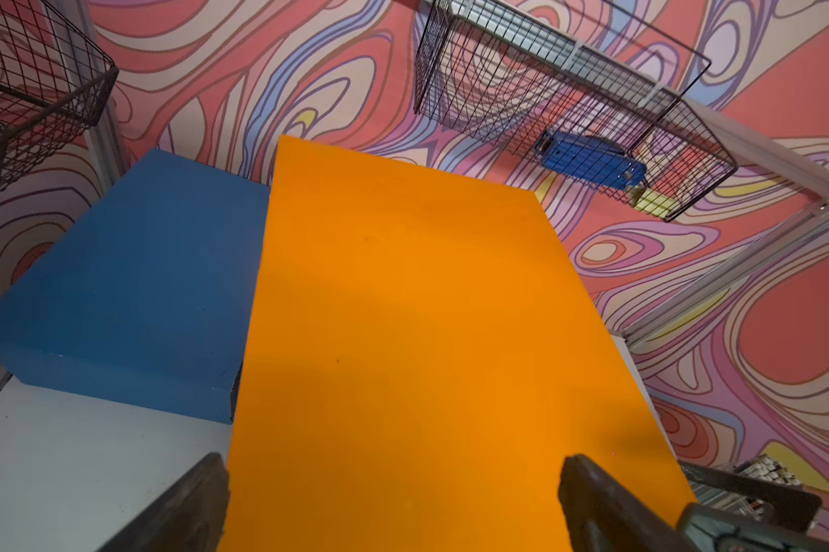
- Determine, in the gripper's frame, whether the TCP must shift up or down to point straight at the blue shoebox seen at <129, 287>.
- Move the gripper down.
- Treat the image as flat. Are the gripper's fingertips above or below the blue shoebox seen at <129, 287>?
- The gripper's fingertips appear below the blue shoebox seen at <129, 287> in the image.
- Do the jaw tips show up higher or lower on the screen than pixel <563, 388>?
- The jaw tips are lower in the image.
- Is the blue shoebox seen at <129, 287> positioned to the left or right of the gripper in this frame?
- The answer is left.
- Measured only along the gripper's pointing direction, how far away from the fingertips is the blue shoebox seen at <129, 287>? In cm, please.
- It's 29.2 cm.
